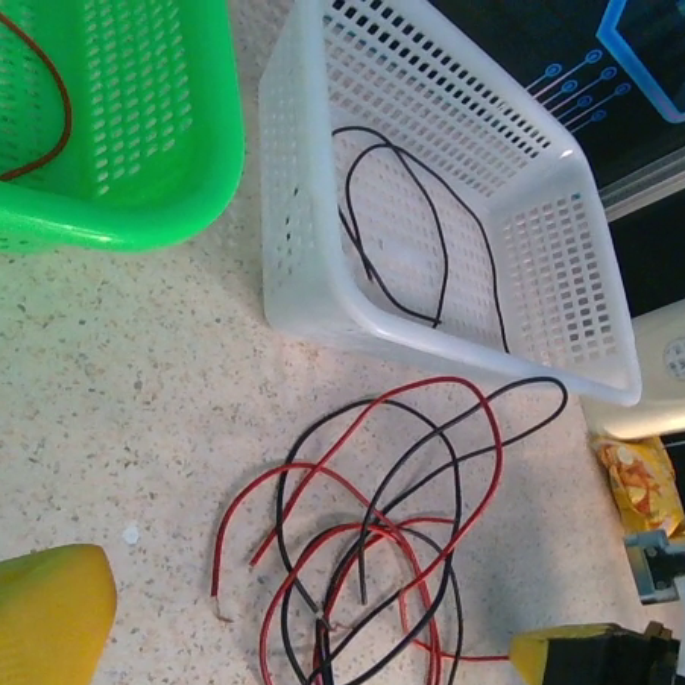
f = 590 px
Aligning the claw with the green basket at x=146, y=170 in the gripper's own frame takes 11.6 cm left and 3.0 cm up.
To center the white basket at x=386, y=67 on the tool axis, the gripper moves 1.5 cm left and 7.0 cm up.
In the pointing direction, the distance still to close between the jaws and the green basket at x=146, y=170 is 20.3 cm.
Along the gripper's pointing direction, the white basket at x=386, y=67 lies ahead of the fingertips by 41.7 cm.
